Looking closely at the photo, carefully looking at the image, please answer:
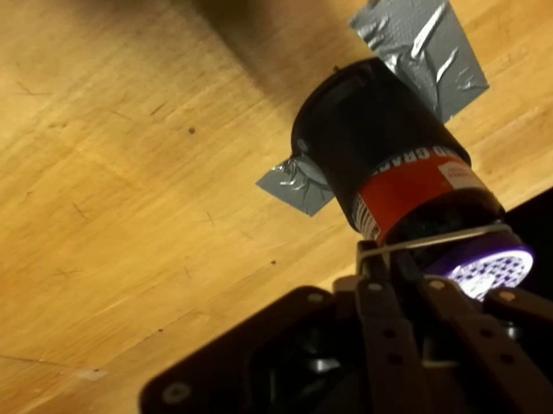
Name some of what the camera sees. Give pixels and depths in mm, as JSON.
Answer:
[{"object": "thin pale elastic", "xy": [440, 238], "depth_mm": 190}]

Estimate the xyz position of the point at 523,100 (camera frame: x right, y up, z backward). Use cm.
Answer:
(19.5, 8.4, -32.2)

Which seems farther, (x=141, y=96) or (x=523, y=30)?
(x=523, y=30)

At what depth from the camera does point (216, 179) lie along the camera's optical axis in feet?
0.963

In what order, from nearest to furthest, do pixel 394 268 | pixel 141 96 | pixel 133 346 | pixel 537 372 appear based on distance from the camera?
pixel 537 372 < pixel 394 268 < pixel 141 96 < pixel 133 346

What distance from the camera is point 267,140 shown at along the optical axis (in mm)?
280

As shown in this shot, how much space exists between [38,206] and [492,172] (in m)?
0.372

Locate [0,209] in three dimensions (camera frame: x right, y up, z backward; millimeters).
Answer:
(-163, -1, -262)

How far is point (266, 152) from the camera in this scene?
287 mm

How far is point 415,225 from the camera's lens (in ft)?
0.663

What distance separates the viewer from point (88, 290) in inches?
13.60

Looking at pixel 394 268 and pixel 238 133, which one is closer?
pixel 394 268

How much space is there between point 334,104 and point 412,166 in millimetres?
65

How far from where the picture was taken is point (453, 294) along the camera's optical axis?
0.396 feet

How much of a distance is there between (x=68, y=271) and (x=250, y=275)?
0.150 meters

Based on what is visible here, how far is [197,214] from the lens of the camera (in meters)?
0.314

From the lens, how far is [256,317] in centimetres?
11.2

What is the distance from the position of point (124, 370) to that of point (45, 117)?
33.5 centimetres
